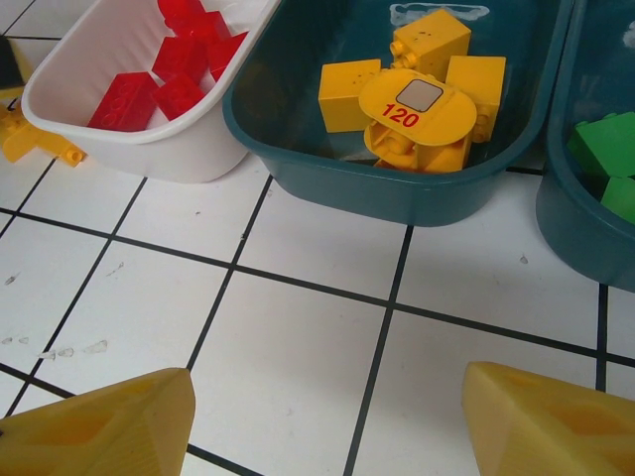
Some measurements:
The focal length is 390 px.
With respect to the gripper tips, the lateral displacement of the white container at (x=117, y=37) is 16.6 cm left.
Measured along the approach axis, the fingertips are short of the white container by 28.9 cm.
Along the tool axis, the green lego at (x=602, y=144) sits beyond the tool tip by 14.2 cm.
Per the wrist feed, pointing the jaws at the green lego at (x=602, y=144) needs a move up.
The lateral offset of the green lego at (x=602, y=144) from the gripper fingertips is 15.0 cm right.
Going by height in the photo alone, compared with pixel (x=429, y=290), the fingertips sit lower.
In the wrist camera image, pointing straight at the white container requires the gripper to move up.
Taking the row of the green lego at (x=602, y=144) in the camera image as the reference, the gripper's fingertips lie below it.
